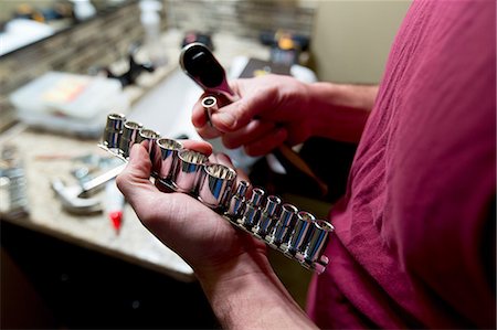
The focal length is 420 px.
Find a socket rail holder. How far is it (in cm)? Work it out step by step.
Pixel: (224, 193)
Edges: (107, 125), (328, 259)
Apparent size = √((328 - 107)² + (259 - 125)²) = 258 px
True size ≈ 23.3 cm
Distance = focal length × true size / apparent size = 420 × 23.3 / 258 = 37.9 cm
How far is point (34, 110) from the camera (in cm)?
63.4
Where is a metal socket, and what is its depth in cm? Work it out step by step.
Pixel: (215, 184)
Edges: (208, 205), (222, 165)
Apparent size = √((222 - 208)² + (205 - 165)²) = 42 px
True size ≈ 3.9 cm
Distance = focal length × true size / apparent size = 420 × 3.9 / 42 = 39.0 cm
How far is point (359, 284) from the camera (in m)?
0.394
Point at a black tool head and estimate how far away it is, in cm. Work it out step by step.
Pixel: (202, 66)
Edges: (184, 46), (220, 85)
Apparent size = √((220 - 184)² + (85 - 46)²) = 53 px
True size ≈ 5.6 cm
Distance = focal length × true size / apparent size = 420 × 5.6 / 53 = 44.4 cm
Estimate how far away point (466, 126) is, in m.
0.249
